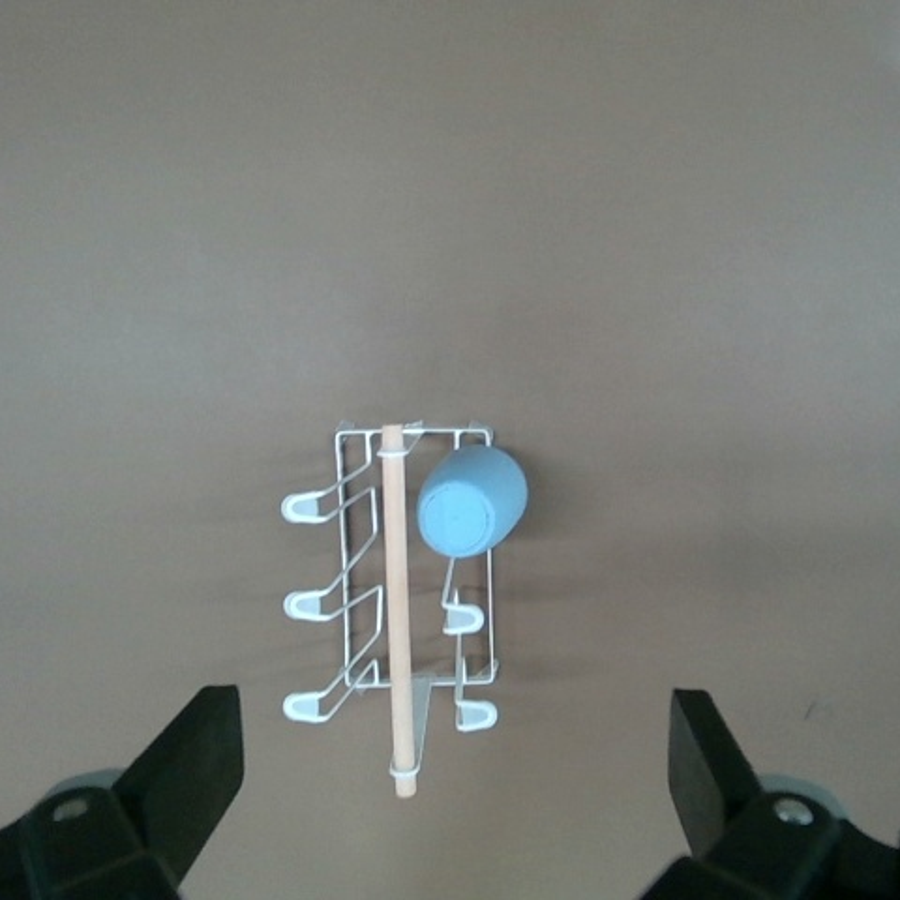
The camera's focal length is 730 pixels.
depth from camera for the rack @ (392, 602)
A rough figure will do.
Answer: 47 centimeters
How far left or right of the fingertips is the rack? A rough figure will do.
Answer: left: 6 centimeters
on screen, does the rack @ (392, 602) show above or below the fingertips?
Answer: above
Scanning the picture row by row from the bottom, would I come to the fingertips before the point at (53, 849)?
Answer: no
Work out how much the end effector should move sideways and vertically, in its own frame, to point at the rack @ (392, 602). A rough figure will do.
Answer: left: 6 centimeters, then down: 6 centimeters
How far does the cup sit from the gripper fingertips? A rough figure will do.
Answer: 32 centimeters
